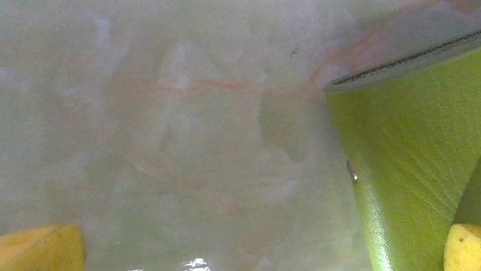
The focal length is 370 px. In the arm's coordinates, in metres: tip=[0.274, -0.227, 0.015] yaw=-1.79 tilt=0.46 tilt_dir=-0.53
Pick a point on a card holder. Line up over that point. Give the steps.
Card holder: at (425, 152)
Where the gripper would land: (259, 213)
Offset right in the picture: about 0.038 m
Offset up in the picture: about 0.019 m
Picture right, in the arm's axes = (cos(yaw), sin(yaw)) = (cos(-1.79), sin(-1.79)) = (-0.217, -0.976)
Picture up, in the arm's axes = (-sin(yaw), cos(yaw)) = (0.976, -0.217)
Move = offset right * picture right + offset up * picture up = 0.038 * (-0.217, -0.976) + 0.019 * (0.976, -0.217) = (0.010, -0.041) m
Target = tip + move = (0.274, -0.227) + (0.010, -0.041) = (0.284, -0.268) m
Distance to move = sqrt(0.010^2 + (-0.041)^2) = 0.042 m
Lined up before the move (within 0.02 m)? 0.042 >= 0.02, so no
